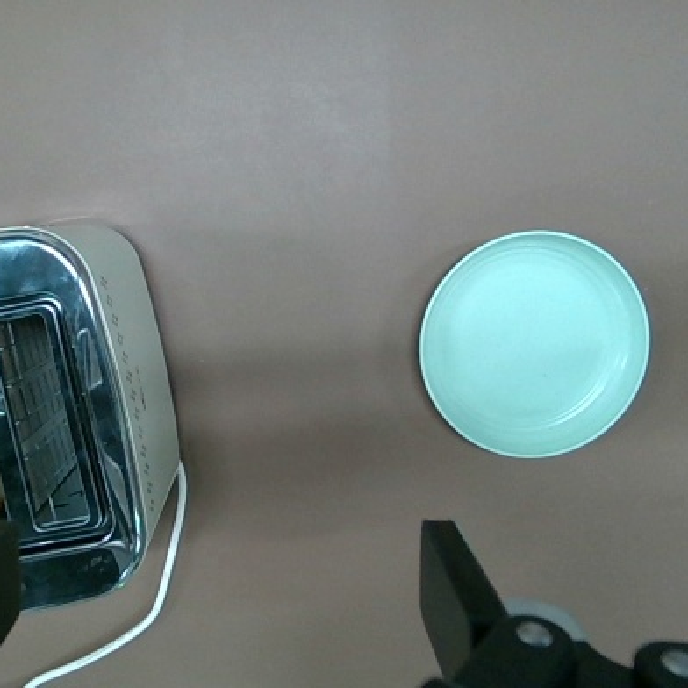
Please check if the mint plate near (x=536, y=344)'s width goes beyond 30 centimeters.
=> no
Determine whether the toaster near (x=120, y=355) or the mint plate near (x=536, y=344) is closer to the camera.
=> the toaster
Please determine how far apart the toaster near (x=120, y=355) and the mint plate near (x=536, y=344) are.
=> 36.8 centimeters
